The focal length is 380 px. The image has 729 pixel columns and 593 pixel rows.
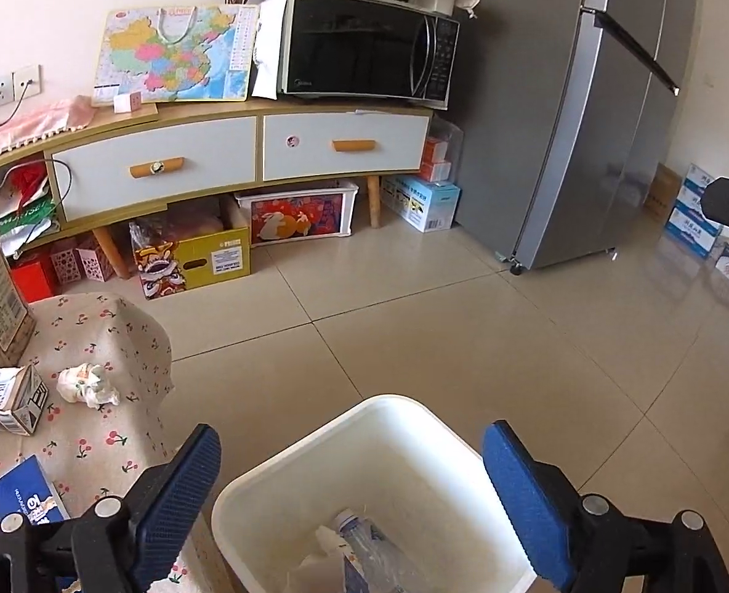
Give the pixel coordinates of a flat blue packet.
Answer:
[29,498]

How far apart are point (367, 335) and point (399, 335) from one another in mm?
72

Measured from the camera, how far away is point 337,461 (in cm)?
35.1

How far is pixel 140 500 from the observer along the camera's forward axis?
6.3cm

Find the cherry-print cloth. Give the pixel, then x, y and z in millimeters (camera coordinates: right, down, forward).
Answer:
(101, 452), at (-193, 110, 213)

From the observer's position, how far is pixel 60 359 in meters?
0.261

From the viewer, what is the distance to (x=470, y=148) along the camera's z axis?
111.3cm

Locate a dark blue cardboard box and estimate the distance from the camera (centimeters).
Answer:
(338, 590), 25.1 centimeters

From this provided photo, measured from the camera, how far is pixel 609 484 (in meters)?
0.564

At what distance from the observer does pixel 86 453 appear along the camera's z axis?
0.679ft

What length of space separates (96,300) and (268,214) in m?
0.691

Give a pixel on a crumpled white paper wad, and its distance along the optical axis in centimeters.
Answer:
(87, 384), 22.8 centimeters

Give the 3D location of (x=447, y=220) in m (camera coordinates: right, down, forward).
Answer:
(0.280, -0.260, 1.253)

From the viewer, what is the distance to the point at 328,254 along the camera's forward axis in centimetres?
104.1

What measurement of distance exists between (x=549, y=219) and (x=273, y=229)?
0.763 meters

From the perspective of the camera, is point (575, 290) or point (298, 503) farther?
point (575, 290)

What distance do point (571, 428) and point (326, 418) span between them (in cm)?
50.4

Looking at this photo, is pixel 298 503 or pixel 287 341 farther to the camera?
pixel 287 341

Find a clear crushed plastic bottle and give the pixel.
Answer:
[388,563]

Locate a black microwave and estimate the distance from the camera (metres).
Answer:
(366, 47), 0.750 metres

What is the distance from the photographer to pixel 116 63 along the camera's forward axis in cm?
67.9

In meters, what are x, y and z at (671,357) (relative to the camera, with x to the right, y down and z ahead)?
(0.977, 0.167, 0.901)

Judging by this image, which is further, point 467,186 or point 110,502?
point 467,186
